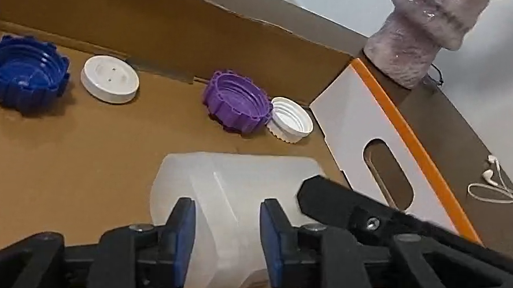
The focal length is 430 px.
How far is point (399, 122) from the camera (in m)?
0.322
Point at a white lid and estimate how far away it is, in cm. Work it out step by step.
Location: (110, 79)
Opposite edges: (83, 66), (137, 93)
Apparent span = √((137 - 83)² + (93 - 66)²) = 60 px
Actual span ≈ 4.1 cm
Distance = focal length · actual span / apparent span = 430 · 4.1 / 60 = 29.4 cm
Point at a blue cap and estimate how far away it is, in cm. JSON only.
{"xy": [26, 74], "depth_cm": 23.1}
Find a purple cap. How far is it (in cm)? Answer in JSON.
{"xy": [236, 102], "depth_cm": 32.1}
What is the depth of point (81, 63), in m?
0.290
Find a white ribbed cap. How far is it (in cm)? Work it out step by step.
Location: (291, 119)
Opposite edges: (270, 112), (311, 133)
Apparent span = √((311 - 270)² + (133 - 112)²) = 46 px
Actual span ≈ 3.9 cm
Distance = focal length · actual span / apparent span = 430 · 3.9 / 46 = 36.5 cm
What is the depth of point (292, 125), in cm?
34.2
